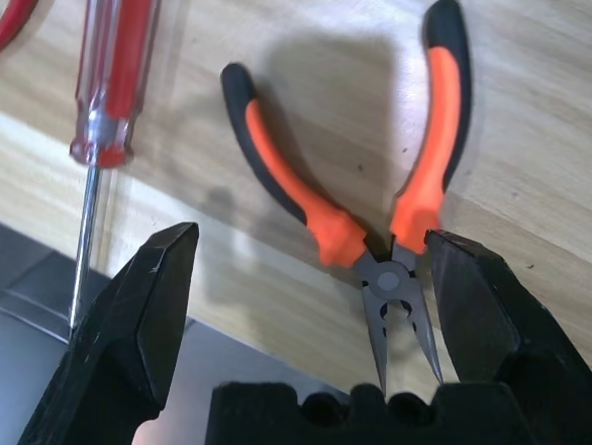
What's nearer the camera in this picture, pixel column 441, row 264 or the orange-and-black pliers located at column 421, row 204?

Pixel column 441, row 264, I think.

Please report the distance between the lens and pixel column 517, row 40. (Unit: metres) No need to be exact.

Maybe 0.15m.

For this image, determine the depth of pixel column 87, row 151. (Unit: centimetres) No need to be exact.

Depth: 16cm.

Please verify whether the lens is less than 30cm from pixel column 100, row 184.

Yes

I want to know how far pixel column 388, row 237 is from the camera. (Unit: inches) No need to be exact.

Somewhere near 7in.

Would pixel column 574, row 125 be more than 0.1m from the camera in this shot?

Yes

